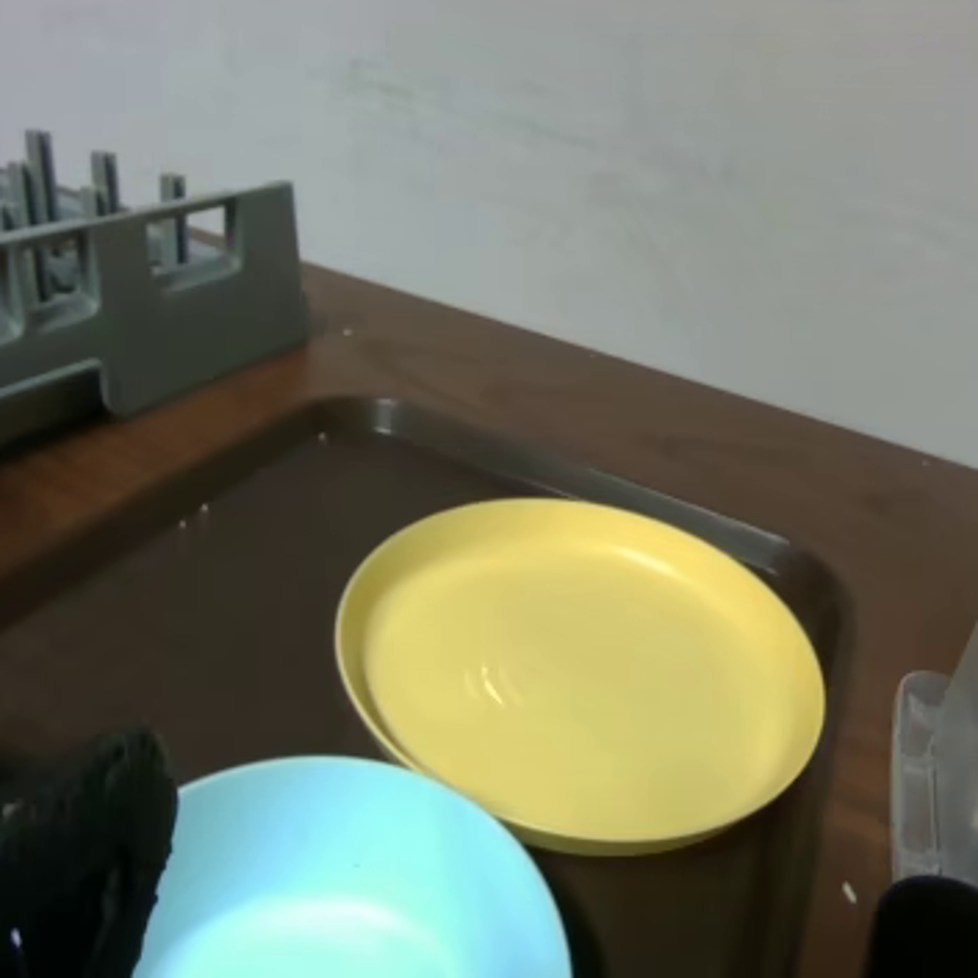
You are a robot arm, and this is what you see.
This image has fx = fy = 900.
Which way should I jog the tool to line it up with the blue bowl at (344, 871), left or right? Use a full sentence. To bring the tool in line with the blue bowl at (344, 871), nudge it left.
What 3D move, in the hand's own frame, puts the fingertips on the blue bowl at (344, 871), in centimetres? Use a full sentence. In the gripper frame, the offset from the fingertips to the blue bowl at (344, 871) is 7.1 cm to the left, 12.8 cm down and 10.4 cm forward.
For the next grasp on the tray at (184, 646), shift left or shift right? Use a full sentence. Horizontally, the tray at (184, 646) is offset from the gripper to the left.
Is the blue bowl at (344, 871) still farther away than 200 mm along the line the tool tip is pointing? Nope.
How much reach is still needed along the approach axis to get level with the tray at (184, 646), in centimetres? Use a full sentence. Looking down the gripper's axis, the fingertips are behind the tray at (184, 646) by 19.9 cm.
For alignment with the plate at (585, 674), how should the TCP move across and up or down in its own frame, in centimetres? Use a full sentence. To center the plate at (585, 674) on the tool axis, the gripper moves 0.8 cm to the left and 14.5 cm down.
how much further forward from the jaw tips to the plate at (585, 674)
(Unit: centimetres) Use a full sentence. In the pointing direction, the distance still to close between the jaws and the plate at (585, 674) is 21.6 cm.
